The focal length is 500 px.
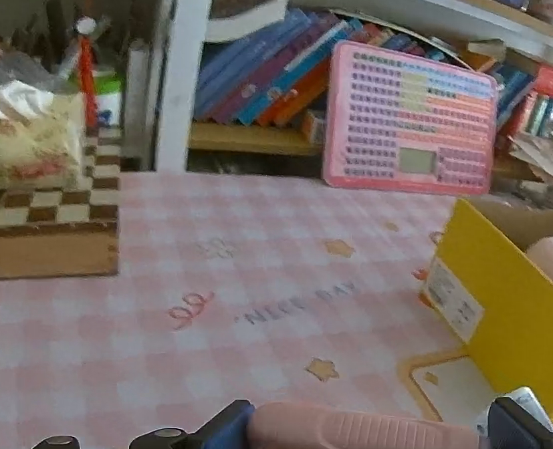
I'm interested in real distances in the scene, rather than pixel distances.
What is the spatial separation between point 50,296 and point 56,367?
0.09 metres

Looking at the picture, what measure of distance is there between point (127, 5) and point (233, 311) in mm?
617

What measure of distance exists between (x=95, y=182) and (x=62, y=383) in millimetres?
235

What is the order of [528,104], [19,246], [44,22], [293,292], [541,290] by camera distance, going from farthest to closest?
[528,104] > [44,22] > [293,292] > [19,246] > [541,290]

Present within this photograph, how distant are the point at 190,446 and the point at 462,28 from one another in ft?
3.30

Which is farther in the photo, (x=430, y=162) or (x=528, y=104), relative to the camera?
(x=528, y=104)

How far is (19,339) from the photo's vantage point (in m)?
0.36

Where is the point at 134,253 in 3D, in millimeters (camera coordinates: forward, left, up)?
(493, 144, -26)

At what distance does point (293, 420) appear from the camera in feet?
0.41

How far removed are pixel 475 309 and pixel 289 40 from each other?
0.48 metres

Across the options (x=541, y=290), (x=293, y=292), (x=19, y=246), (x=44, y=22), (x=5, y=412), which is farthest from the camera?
(x=44, y=22)

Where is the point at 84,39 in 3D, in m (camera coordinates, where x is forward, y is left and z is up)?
(0.573, 0.251, 0.237)

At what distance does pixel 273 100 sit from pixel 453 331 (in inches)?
17.61

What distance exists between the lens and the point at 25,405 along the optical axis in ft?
1.01

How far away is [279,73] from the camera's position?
2.399 feet

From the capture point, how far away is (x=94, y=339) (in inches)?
14.97

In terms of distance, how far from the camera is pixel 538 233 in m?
0.52

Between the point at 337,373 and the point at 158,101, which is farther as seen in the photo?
the point at 158,101

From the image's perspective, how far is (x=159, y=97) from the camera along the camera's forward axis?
634 millimetres

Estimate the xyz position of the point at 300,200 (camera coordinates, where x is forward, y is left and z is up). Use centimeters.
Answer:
(65.9, -3.1, 3.2)

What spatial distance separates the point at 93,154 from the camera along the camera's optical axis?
565 millimetres

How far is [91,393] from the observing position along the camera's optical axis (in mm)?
332

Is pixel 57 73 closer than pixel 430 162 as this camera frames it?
Yes
